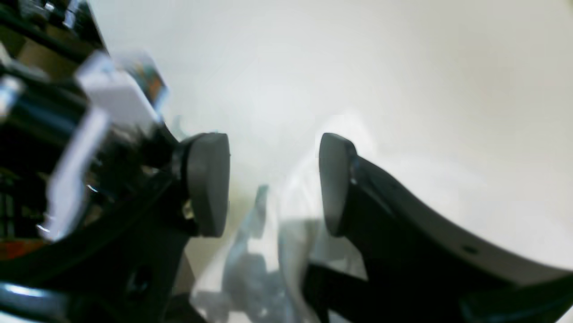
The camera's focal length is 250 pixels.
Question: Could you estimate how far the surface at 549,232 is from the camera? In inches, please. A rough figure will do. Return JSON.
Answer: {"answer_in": 5}

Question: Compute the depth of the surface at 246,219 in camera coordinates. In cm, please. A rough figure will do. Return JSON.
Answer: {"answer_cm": 20}

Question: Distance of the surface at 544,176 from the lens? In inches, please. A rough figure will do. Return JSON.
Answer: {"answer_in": 5}

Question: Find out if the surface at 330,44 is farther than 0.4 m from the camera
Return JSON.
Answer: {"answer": false}

